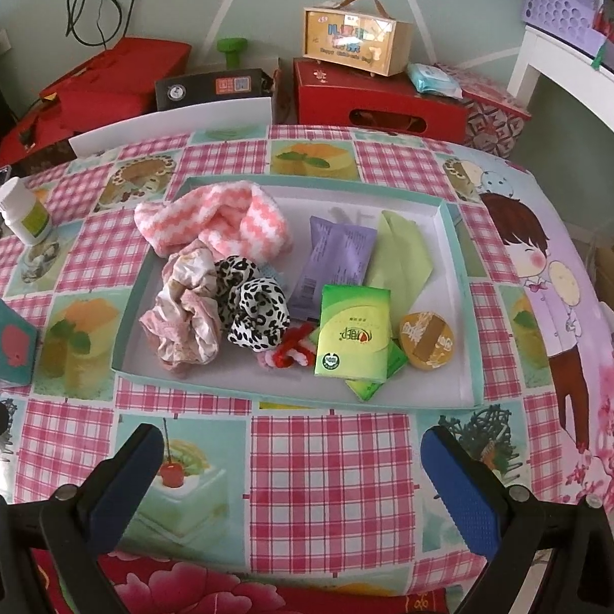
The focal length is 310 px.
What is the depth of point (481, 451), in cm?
21.1
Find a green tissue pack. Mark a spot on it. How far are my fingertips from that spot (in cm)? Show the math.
Where the fingertips would meet: pixel (292, 421), depth ≈ 12.9 cm
Green tissue pack: pixel (355, 315), depth ≈ 20.1 cm
Ahead = object depth - fingertip depth = 20.1 - 12.9 = 7.2 cm
Right of the fingertips ≈ 4.2 cm
Down from the fingertips ≈ -5.0 cm
Total distance = √(ahead² + right² + down²) = √(7.2² + 4.2² + (-5.0)²) = 9.7 cm
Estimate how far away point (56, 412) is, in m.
0.231
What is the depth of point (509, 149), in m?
0.505
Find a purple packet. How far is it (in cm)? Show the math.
Location: (341, 247)
Edges: (304, 266), (362, 281)
Size in the image = √((362 - 304)² + (281 - 266)²) = 60 px
Real size ≈ 5.1 cm
Distance from the camera = focal length · real size / size in the image = 310 · 5.1 / 60 = 26.4 cm
